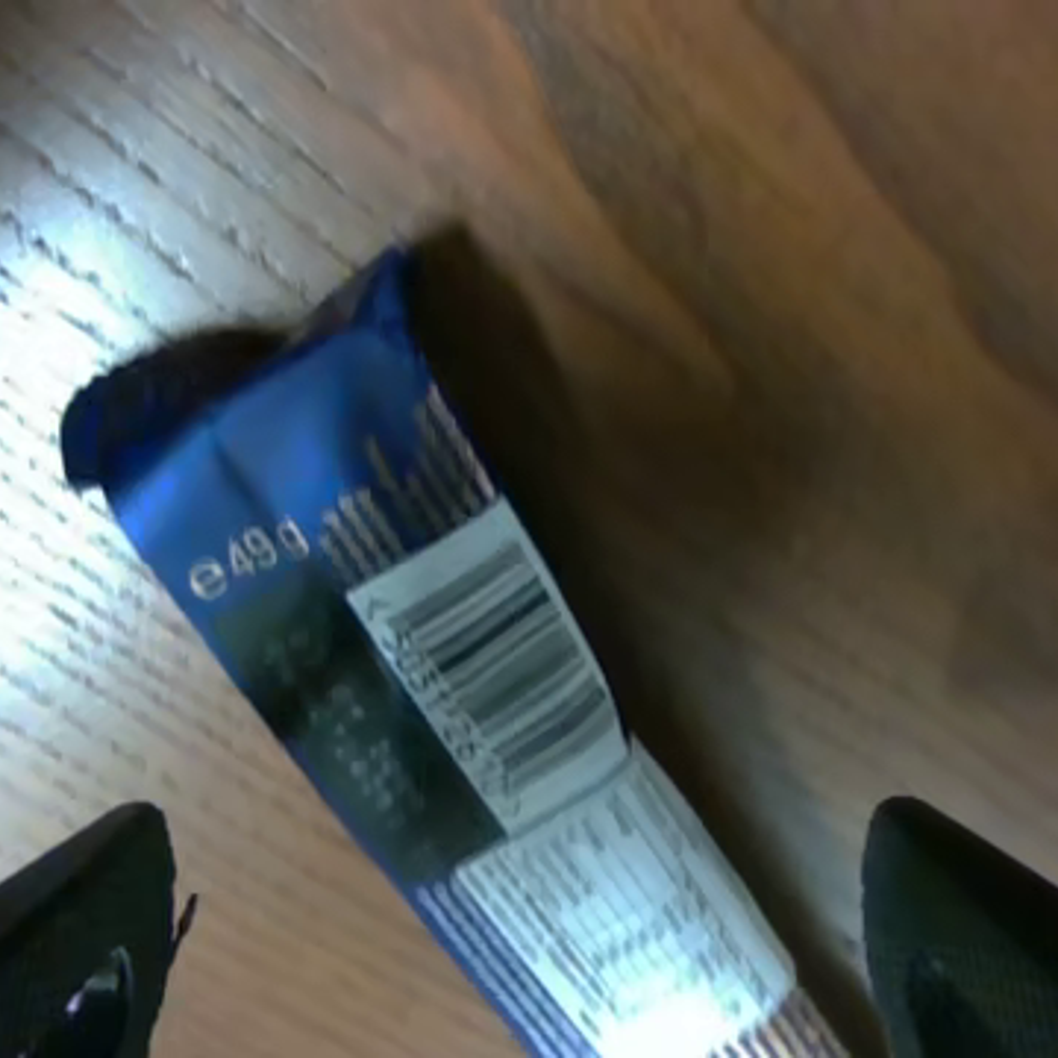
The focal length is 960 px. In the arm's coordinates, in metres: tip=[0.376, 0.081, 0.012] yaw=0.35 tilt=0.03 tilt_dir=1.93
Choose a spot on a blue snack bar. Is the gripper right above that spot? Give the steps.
Blue snack bar: at (430, 677)
Where the gripper would land: (503, 861)
Gap right in the image ≈ -0.007 m
Gap up in the image ≈ 0.021 m
Image right, in the arm's axes = (cos(yaw), sin(yaw)) = (cos(0.35), sin(0.35)) = (0.939, 0.343)
Image up, in the arm's axes = (-sin(yaw), cos(yaw)) = (-0.343, 0.939)
Move = gap right * image right + gap up * image up = -0.007 * (0.939, 0.343) + 0.021 * (-0.343, 0.939) = (-0.014, 0.017) m
Target = tip + move = (0.376, 0.081) + (-0.014, 0.017) = (0.362, 0.098) m
Distance to move = sqrt((-0.014)^2 + 0.017^2) = 0.022 m
Lined up (within 0.02 m)? 0.022 >= 0.02, so no
